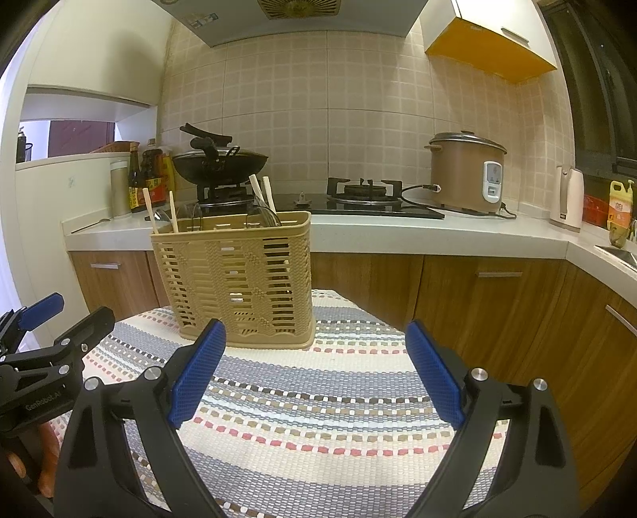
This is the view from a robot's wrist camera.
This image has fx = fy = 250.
Question: Identify the one closer to the camera: the spot at pixel (x=229, y=307) or the spot at pixel (x=402, y=423).
Answer: the spot at pixel (x=402, y=423)

Question: Distance of the spot at pixel (x=363, y=344) from the lens? Roughly is fine.
Answer: 27 cm

Question: How far apart, point to point, are the spot at pixel (x=363, y=344) and the spot at pixel (x=173, y=130)? Roughly is fine.
Answer: 119 cm

Question: Of the spot at pixel (x=321, y=333) and the spot at pixel (x=340, y=145), which lies nearer to the camera?
Answer: the spot at pixel (x=321, y=333)

Question: Guess how far the spot at pixel (x=162, y=375) is from the lens. Roughly is fine.
Answer: 6 cm

Question: What's the camera's distance to the spot at pixel (x=173, y=130)? Roughly is fine.
Answer: 89 cm

